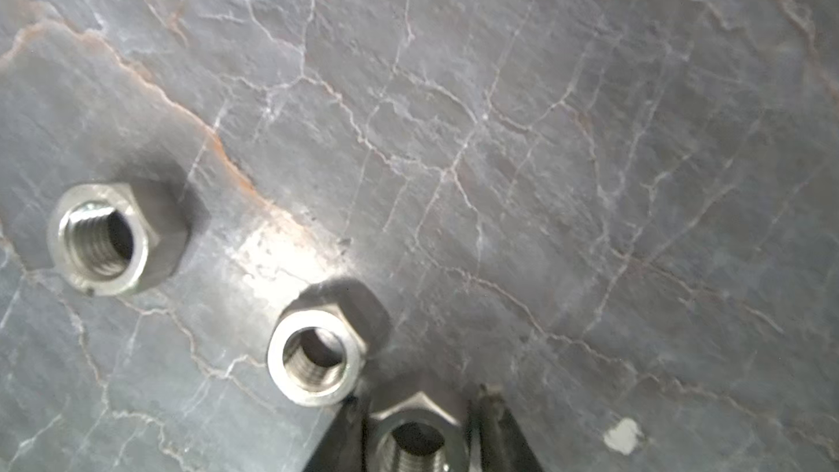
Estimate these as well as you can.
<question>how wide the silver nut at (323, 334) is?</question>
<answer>2.2cm</answer>
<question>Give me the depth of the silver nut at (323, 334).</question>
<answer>9.5cm</answer>
